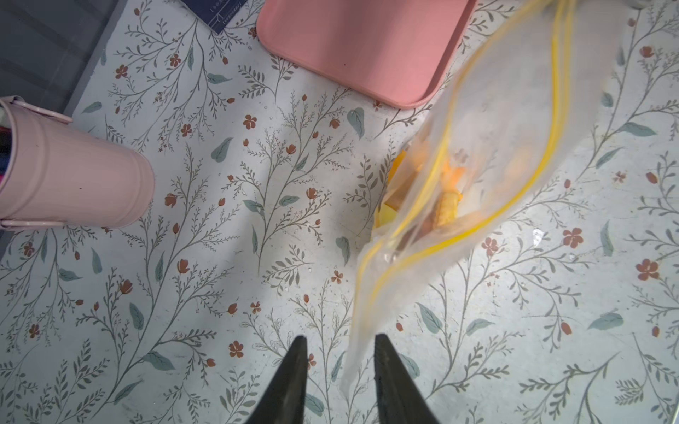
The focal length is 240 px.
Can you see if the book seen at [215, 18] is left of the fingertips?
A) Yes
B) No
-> A)
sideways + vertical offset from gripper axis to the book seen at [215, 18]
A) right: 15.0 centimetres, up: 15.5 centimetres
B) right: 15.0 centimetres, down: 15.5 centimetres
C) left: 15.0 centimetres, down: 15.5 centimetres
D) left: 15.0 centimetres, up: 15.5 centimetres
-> D)
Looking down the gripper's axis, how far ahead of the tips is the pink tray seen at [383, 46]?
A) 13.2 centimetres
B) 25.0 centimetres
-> B)
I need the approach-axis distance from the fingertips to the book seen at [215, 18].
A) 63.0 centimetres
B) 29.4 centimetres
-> B)
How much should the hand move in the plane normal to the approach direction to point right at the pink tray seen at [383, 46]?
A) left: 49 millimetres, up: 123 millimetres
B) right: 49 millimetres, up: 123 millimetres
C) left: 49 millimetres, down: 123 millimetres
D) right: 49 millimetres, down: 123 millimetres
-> B)
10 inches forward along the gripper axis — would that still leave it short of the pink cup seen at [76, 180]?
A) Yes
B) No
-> B)
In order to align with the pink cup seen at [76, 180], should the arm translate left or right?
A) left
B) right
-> A)
